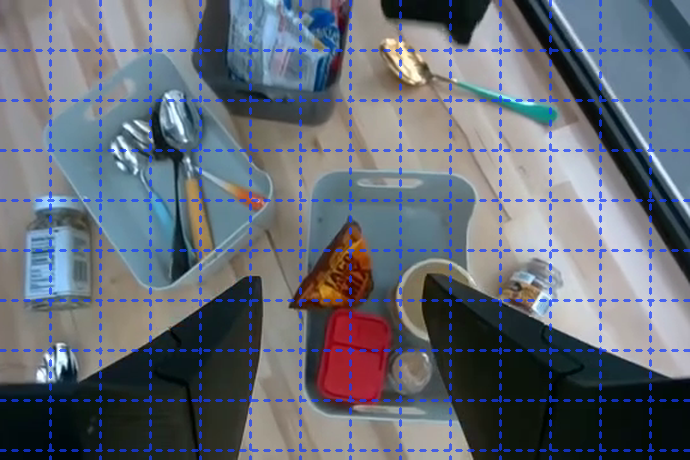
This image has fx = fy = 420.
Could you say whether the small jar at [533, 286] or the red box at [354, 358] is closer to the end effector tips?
closer: the red box

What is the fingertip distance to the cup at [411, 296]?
0.197 m away.

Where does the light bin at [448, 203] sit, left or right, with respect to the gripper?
Right!

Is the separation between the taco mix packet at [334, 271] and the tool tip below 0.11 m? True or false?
false

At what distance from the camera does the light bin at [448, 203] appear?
0.382 m or so.

